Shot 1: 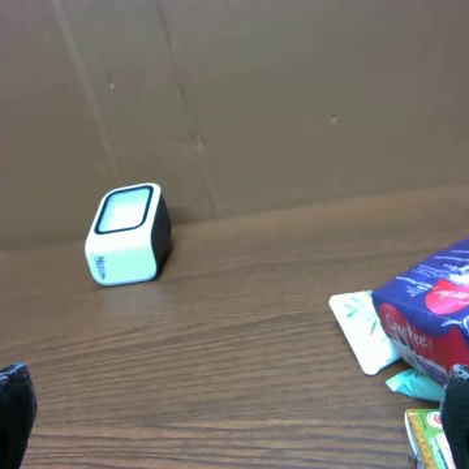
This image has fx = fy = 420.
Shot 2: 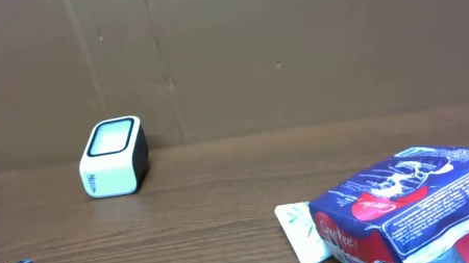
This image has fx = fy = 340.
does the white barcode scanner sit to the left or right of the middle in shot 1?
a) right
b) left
b)
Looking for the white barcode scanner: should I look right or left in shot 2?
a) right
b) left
b)
